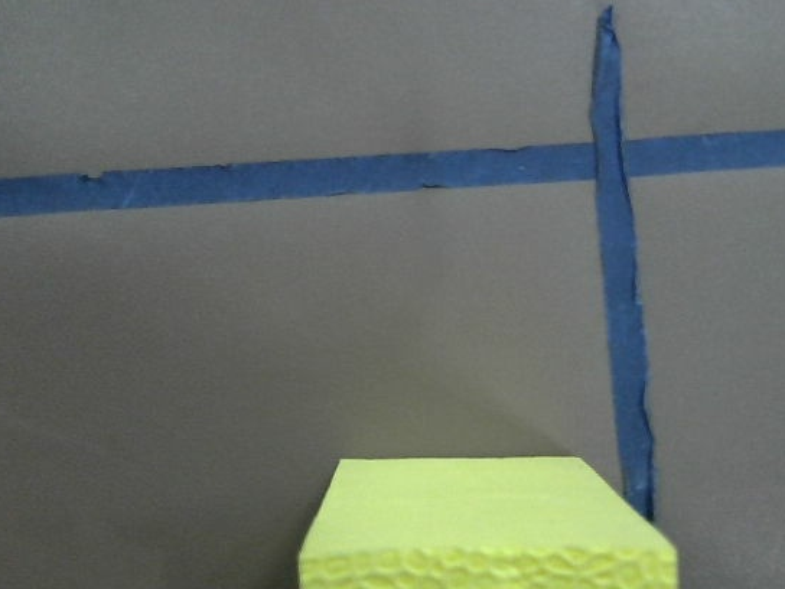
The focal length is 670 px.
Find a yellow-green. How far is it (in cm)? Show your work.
Pixel: (524, 523)
Edge pixels: (313, 523), (648, 523)
Span in pixels = 648 - 313 = 335 px
Real span ≈ 6.1 cm
Depth = focal length · real span / span in pixels = 670 · 6.1 / 335 = 12.2 cm
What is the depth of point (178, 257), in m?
0.17
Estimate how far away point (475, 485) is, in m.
0.15
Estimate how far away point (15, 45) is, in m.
0.17
